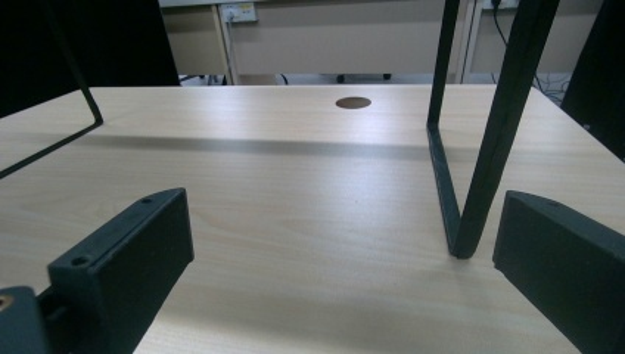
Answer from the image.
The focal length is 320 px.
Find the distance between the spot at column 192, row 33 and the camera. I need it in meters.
Approx. 1.639 meters.
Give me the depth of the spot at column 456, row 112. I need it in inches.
Approx. 13.3 inches.
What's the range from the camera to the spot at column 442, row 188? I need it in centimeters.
Approx. 22.1 centimeters.
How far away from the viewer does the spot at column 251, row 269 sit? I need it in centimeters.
Approx. 17.5 centimeters.
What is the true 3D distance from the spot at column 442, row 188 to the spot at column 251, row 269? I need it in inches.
Approx. 5.5 inches.
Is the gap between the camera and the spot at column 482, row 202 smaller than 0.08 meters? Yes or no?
No.
